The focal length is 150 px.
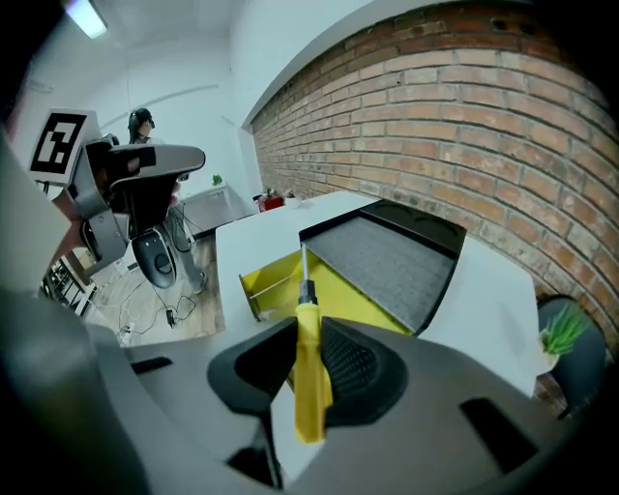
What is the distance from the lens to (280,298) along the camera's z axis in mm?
220

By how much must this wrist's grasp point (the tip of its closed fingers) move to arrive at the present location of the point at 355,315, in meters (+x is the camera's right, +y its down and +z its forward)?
(0.068, 0.041, 0.075)

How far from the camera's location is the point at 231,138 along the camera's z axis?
1.564 meters

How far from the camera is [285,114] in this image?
839 millimetres

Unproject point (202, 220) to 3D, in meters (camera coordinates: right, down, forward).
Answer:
(-1.628, -0.382, 1.914)

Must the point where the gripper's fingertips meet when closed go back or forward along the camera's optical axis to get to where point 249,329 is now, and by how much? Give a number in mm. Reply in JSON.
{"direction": "back", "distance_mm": 28}

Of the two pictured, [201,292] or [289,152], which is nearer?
[289,152]

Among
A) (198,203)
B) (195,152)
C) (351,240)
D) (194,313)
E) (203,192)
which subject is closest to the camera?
(195,152)

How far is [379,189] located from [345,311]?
1.689ft

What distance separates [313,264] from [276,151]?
1351 millimetres

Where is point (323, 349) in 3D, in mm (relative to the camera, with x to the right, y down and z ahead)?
(10, 79, 98)

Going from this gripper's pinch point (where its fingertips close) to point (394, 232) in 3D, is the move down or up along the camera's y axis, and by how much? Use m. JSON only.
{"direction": "up", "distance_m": 0.076}

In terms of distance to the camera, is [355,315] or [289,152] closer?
[355,315]

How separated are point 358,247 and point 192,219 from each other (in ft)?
8.097

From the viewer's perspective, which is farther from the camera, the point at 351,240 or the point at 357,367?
the point at 351,240

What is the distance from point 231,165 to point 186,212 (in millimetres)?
945

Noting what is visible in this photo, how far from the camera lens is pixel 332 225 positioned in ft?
0.853

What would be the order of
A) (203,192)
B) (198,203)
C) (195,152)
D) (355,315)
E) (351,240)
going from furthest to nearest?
(198,203) → (203,192) → (351,240) → (355,315) → (195,152)

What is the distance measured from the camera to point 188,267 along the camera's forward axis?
107.4 centimetres

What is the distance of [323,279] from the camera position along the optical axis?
23.8 centimetres

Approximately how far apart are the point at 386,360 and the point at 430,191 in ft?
1.689

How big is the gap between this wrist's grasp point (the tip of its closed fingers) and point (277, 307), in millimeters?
116

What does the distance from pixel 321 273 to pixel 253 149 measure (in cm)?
216.5

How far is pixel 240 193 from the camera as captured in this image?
6.606 feet

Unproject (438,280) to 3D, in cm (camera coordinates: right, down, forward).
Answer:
(15.2, 4.1, 13.7)

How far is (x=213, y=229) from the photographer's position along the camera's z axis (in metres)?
2.052

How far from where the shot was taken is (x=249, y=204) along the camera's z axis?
215.6 cm
